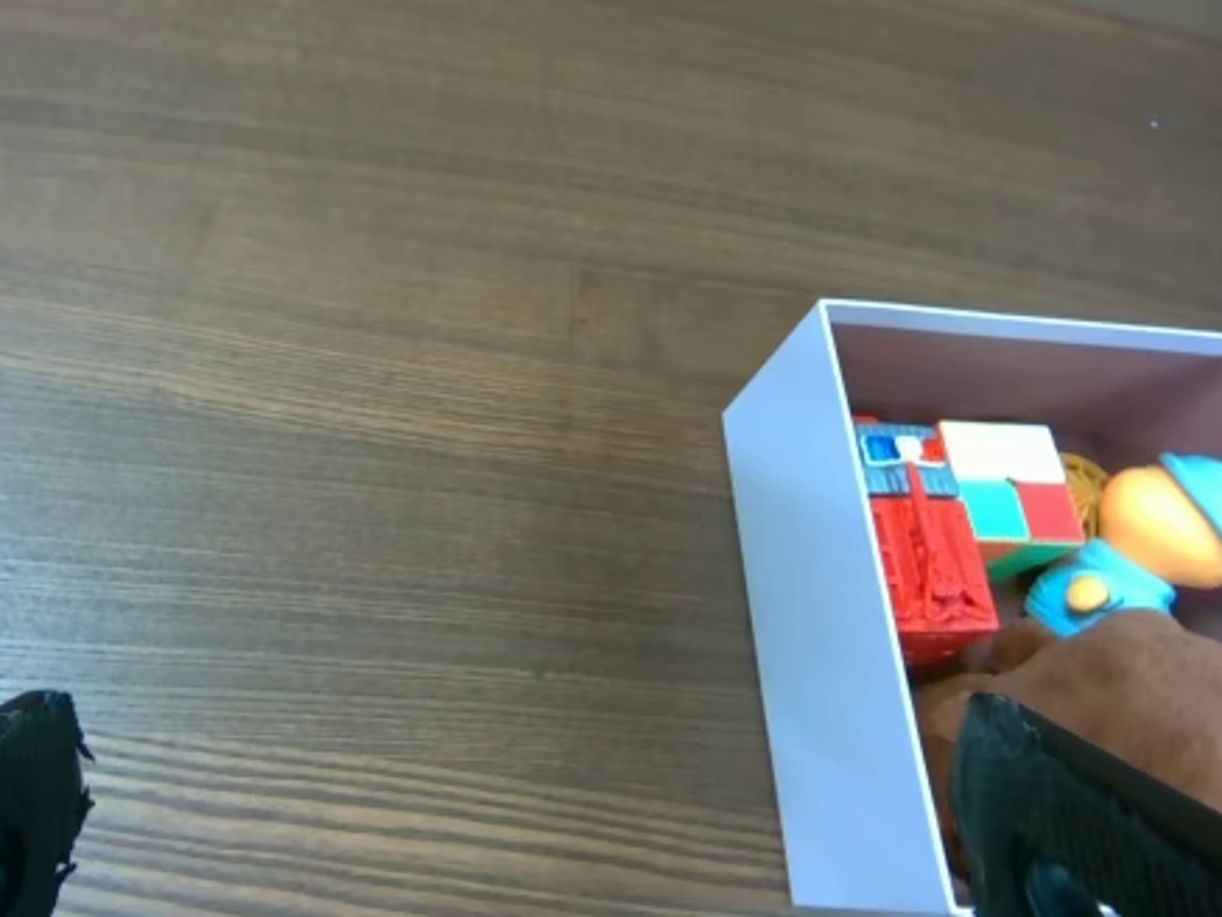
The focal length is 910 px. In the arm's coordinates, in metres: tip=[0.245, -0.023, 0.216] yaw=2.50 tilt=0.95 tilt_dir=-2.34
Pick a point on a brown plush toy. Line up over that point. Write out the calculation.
Brown plush toy: at (1170, 697)
Spot straight below the gripper: (392, 840)
Gap right in the picture ≈ 0.219 m
Gap up in the picture ≈ 0.036 m
Picture right, in the arm's axes = (cos(yaw), sin(yaw)) = (cos(2.50), sin(2.50)) = (-0.801, 0.598)
Picture up, in the arm's axes = (-sin(yaw), cos(yaw)) = (-0.598, -0.801)
Move = gap right · picture right + gap up · picture up = 0.219 · (-0.801, 0.598) + 0.036 · (-0.598, -0.801) = (-0.197, 0.102) m
Target = tip + move = (0.245, -0.023) + (-0.197, 0.102) = (0.048, 0.079) m
Distance to move = √((-0.197)² + 0.102²) = 0.222 m
Lined up to begin with (within 0.02 m)? 0.222 ≥ 0.02, so no
